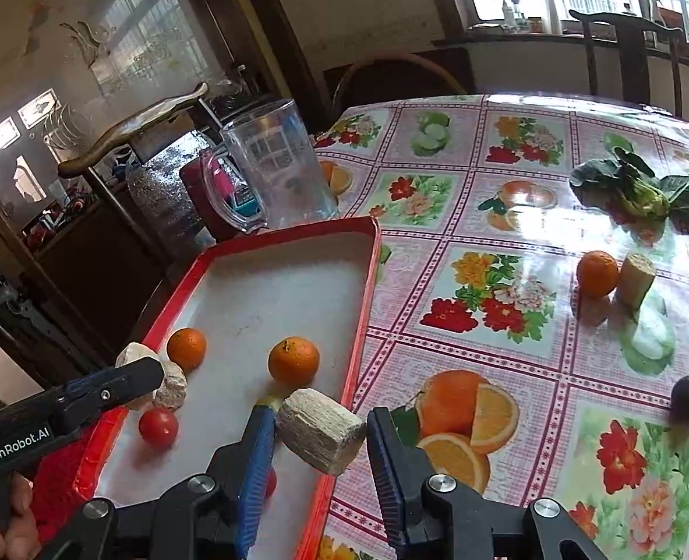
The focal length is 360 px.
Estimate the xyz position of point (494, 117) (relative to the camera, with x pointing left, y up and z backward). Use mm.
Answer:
(-201, 222, -417)

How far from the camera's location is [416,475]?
0.262ft

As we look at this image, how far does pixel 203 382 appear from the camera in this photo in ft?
0.899

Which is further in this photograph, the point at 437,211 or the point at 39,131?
the point at 39,131

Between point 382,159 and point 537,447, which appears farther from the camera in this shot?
point 382,159

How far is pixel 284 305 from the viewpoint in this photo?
0.318 m

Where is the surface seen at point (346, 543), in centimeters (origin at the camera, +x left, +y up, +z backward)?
(-0.3, -13.8, -15.2)

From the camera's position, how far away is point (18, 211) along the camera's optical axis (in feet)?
2.897

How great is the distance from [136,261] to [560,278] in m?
1.233

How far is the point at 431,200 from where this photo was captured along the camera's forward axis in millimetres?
382

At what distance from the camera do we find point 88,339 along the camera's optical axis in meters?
1.031

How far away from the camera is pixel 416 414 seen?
20.4 cm

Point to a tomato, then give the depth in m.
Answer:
(158, 427), 0.218 m

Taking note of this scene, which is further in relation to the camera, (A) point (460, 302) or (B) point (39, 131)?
(B) point (39, 131)

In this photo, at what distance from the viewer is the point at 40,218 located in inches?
37.63

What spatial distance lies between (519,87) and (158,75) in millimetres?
1527

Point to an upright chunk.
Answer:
(636, 278)

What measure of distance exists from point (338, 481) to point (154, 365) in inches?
4.91

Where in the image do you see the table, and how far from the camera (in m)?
[513,249], 0.287 m

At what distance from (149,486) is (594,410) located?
12.11 inches
